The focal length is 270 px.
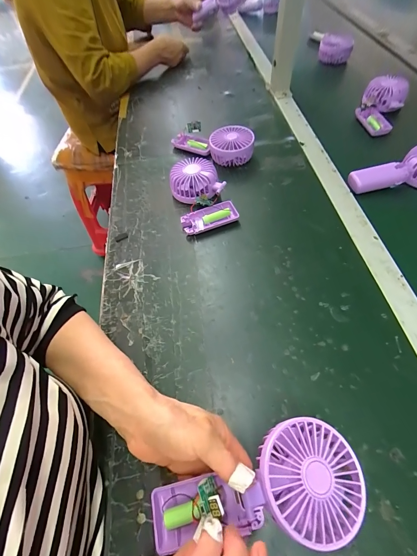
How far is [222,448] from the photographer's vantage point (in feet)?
0.713

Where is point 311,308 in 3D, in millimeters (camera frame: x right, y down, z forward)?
(141, 42, 363)

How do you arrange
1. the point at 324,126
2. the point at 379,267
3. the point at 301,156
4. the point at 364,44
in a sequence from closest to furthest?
the point at 379,267 < the point at 301,156 < the point at 364,44 < the point at 324,126

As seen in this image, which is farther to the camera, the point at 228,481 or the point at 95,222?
the point at 95,222

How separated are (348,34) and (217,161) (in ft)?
2.090

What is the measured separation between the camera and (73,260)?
143.3 cm

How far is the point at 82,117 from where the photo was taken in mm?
905

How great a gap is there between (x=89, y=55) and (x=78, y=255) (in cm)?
95.8

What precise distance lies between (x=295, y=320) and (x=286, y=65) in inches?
24.51

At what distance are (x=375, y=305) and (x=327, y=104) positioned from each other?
816mm

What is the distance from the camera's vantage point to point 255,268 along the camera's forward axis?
15.87 inches

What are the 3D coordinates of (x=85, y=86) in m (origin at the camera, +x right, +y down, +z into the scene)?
(-0.338, -0.527, 0.732)

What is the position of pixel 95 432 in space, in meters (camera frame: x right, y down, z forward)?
(-0.129, 0.176, 0.301)

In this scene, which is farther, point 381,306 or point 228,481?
point 381,306

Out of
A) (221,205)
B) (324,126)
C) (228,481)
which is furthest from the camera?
(324,126)

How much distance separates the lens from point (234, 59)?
819mm

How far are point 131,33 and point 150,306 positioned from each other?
3.637 ft

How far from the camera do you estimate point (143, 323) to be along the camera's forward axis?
370 millimetres

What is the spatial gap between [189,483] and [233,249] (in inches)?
11.98

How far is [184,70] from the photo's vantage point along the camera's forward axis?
0.836m

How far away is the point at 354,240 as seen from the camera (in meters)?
0.419

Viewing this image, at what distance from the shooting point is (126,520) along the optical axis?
0.261 metres

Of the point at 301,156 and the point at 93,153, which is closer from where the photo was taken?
the point at 301,156
